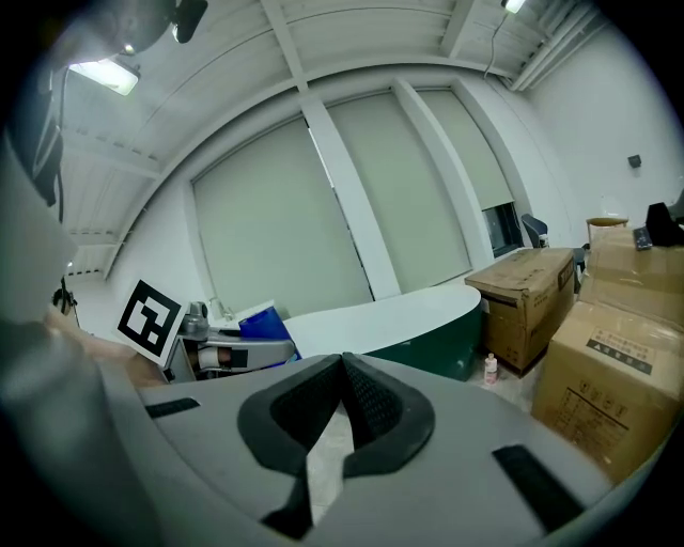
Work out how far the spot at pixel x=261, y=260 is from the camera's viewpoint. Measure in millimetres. 1370
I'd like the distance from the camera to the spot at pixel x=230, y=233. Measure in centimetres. 138.2
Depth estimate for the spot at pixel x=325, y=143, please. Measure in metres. 1.125
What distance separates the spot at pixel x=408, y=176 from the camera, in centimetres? 120.3
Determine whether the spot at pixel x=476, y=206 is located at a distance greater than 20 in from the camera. yes
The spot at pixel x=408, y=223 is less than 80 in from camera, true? yes
